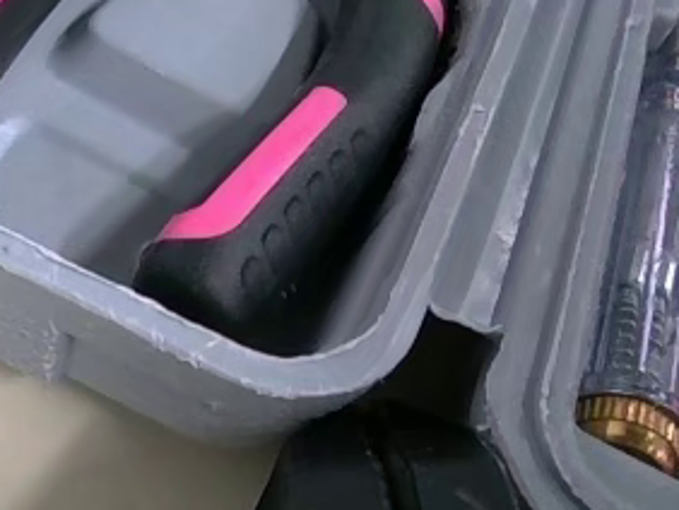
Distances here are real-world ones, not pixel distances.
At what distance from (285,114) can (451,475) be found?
41 mm

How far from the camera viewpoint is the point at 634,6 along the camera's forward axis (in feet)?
0.422

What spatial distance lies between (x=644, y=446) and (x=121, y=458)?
5.0cm

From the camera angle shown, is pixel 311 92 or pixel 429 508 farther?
pixel 311 92

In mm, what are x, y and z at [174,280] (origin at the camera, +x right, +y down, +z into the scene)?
(-14, 2, 83)

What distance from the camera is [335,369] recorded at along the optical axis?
0.256 ft

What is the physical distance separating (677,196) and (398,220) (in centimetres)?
4.1

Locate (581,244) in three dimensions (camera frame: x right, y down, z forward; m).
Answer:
(0.024, -0.001, 0.098)

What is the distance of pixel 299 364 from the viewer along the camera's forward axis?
3.04 inches

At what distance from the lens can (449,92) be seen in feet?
0.345

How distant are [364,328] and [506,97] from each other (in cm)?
3.4

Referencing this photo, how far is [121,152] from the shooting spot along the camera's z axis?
0.336ft

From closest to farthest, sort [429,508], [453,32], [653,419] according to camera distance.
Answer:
[429,508], [653,419], [453,32]

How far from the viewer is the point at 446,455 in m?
0.078

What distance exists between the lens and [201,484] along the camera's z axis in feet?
0.298

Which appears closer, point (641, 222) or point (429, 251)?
point (429, 251)

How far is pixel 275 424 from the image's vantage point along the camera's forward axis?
3.17 inches

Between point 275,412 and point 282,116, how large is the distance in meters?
0.033

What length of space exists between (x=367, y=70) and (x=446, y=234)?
0.023 meters

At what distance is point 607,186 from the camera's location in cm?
10.6

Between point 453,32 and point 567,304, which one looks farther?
point 453,32

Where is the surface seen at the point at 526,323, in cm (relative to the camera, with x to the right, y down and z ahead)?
(1.7, 0.7, 8.8)

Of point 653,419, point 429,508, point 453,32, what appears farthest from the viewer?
point 453,32
